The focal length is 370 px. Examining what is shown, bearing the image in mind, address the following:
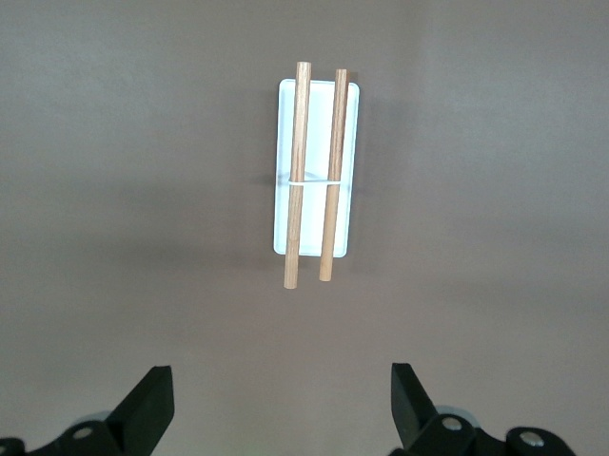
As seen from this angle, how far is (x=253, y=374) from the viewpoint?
59.0 cm

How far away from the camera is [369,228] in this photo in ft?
1.742

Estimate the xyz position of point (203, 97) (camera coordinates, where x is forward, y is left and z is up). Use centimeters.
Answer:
(48.9, 13.9, 18.0)

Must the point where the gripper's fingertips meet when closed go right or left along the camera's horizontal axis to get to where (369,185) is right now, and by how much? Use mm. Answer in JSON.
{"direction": "right", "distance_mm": 97}

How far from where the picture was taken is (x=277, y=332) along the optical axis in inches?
22.50

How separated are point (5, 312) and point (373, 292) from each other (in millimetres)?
567

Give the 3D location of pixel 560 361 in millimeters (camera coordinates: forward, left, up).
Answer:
(580, -402, -206)

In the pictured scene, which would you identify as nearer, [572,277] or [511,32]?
[511,32]

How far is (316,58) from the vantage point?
47.6 centimetres

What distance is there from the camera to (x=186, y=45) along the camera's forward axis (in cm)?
47.4

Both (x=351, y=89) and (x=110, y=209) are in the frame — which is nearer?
(x=351, y=89)

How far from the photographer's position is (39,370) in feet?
1.934

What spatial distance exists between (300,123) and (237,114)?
0.549ft

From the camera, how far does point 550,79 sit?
1.577 ft

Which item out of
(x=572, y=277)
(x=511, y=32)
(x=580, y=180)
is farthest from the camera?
(x=572, y=277)

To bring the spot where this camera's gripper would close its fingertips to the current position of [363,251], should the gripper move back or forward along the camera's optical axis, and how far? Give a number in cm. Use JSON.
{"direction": "forward", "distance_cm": 37.5}

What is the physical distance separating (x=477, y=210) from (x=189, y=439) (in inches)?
23.33

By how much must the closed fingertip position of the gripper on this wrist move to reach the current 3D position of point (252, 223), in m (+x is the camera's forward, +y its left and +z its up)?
(0.366, 0.068, 0.074)

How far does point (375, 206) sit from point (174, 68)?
32.7cm

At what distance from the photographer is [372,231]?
53.2 cm

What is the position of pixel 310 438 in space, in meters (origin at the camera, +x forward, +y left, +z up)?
(0.619, -0.006, -0.349)

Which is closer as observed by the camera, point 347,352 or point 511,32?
point 511,32

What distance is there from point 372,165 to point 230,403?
1.448 feet

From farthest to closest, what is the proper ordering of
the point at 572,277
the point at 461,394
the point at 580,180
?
the point at 461,394, the point at 572,277, the point at 580,180

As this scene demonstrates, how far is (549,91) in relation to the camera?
0.484 metres

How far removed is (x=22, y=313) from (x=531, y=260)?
2.549 feet

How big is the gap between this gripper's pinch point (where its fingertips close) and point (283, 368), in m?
0.451
